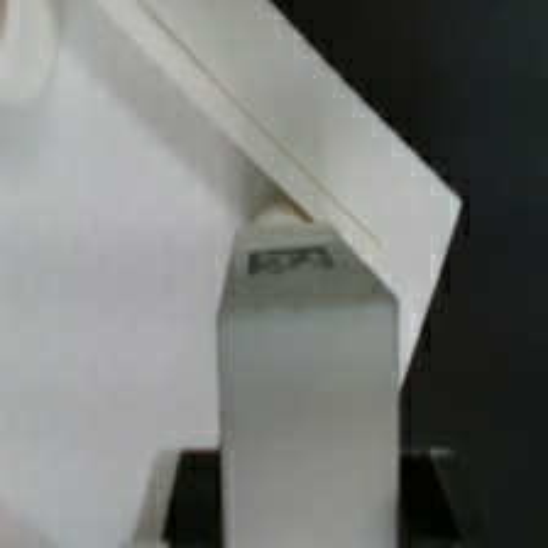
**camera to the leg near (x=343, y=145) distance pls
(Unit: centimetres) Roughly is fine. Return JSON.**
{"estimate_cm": 13}

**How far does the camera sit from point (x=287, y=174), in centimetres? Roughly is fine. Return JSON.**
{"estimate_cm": 13}

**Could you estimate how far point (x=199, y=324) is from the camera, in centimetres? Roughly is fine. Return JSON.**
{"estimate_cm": 16}

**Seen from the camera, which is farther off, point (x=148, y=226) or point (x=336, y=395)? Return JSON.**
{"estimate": "point (x=148, y=226)"}

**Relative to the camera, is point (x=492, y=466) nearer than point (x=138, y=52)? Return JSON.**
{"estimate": false}

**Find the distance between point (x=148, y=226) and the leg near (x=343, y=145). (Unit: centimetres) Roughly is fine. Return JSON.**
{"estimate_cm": 8}

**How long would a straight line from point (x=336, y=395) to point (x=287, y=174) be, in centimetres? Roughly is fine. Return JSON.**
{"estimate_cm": 7}

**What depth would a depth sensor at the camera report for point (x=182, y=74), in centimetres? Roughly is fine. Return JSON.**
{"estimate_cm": 12}

